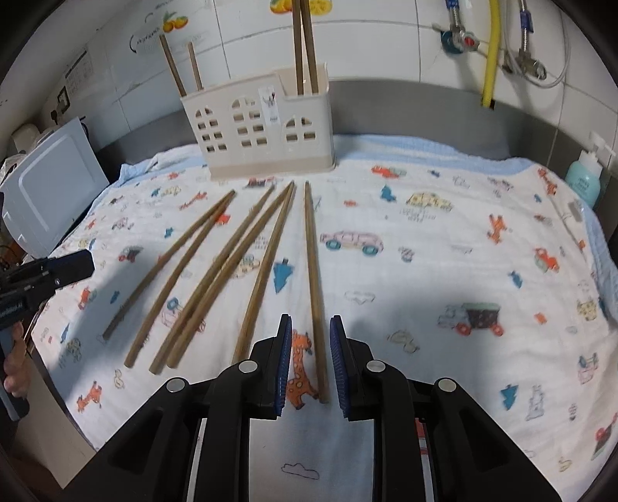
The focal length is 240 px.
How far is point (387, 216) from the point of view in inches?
8.89

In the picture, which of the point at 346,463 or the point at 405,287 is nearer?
the point at 346,463

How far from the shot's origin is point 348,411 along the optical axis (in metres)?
0.07

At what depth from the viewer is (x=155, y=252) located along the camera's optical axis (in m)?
0.24

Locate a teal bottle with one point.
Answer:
(584, 181)

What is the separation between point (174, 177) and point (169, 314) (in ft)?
1.03

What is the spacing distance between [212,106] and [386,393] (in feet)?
1.08

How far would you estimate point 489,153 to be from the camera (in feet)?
1.00

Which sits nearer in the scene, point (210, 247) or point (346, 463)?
point (346, 463)

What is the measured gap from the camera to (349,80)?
28.7 centimetres

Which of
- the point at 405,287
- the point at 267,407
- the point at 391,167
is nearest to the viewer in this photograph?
the point at 267,407

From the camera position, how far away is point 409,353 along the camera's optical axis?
13.8 centimetres

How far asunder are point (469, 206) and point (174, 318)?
0.33 m

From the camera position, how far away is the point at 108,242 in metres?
0.28

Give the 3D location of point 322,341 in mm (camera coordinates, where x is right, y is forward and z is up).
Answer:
(9, 153, -53)

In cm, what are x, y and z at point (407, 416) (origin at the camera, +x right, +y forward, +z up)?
(2.8, 5.3, -4.4)

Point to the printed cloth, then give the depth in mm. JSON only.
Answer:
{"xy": [443, 239], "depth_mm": 197}

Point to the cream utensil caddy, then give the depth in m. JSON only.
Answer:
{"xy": [256, 129], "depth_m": 0.258}

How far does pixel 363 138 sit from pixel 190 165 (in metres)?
0.33

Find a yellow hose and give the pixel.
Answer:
[489,50]

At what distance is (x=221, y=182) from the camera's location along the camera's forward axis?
1.057 feet
